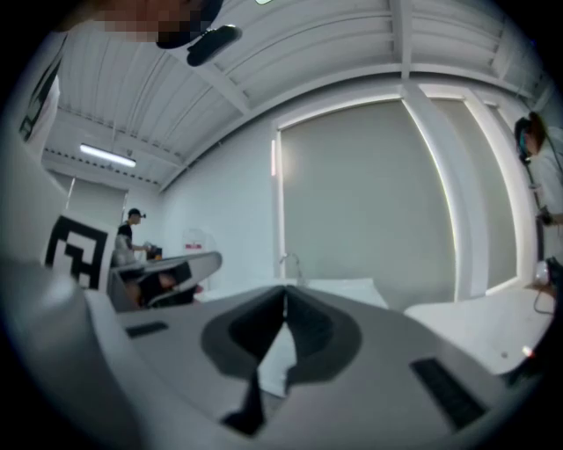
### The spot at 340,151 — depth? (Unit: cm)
110.2 cm

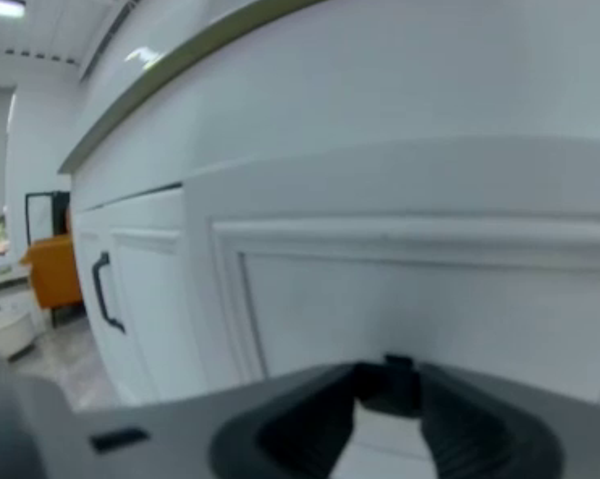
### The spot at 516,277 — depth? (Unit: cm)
7.1 cm

